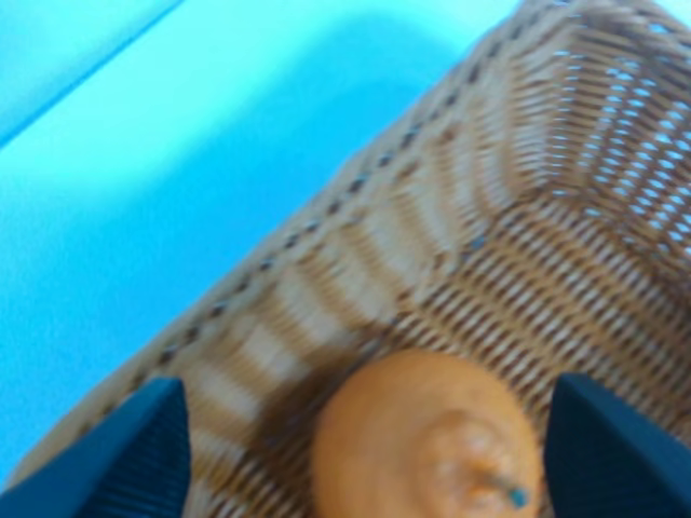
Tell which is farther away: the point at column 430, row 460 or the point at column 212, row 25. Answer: The point at column 212, row 25.
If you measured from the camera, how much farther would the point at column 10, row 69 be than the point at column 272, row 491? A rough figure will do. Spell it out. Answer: Four centimetres.
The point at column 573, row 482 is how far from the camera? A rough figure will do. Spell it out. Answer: Eleven centimetres.
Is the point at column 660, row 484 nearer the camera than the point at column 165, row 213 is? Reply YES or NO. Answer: YES.
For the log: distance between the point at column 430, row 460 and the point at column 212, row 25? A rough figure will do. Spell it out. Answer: Twenty-four centimetres.
